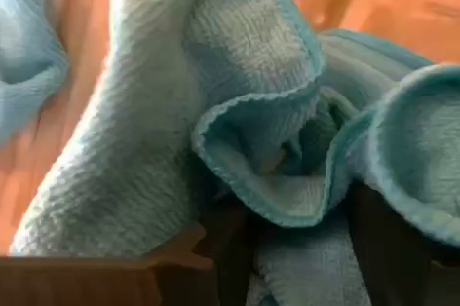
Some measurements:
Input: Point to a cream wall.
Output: This photo doesn't show any cream wall.
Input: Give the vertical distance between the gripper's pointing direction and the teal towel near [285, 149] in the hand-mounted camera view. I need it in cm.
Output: Up by 2.2 centimetres.
